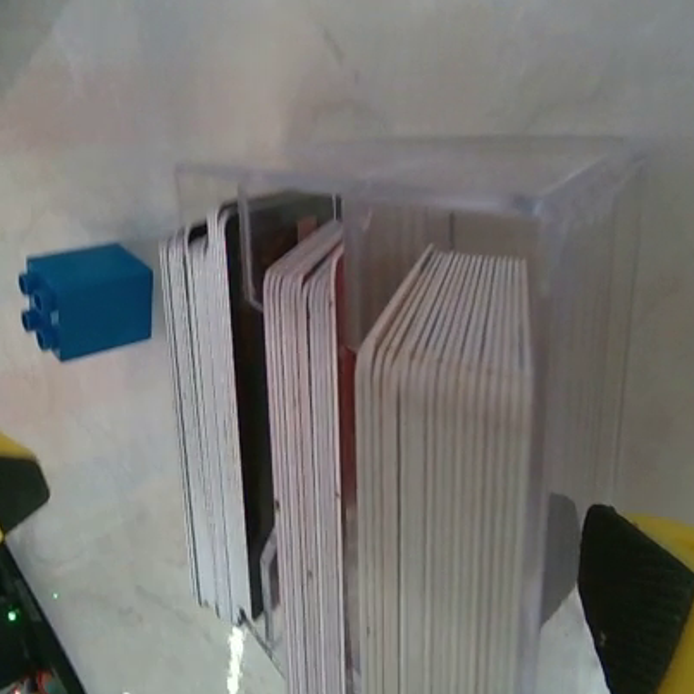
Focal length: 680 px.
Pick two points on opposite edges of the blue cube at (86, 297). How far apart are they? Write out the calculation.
True size ~ 4.2 cm
Edge pixels: (79, 251), (96, 352)
Apparent size = sqrt((96 - 79)**2 + (352 - 251)**2) = 102 px
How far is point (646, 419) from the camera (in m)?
0.122
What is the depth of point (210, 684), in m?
0.300
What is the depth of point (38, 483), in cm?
20.5
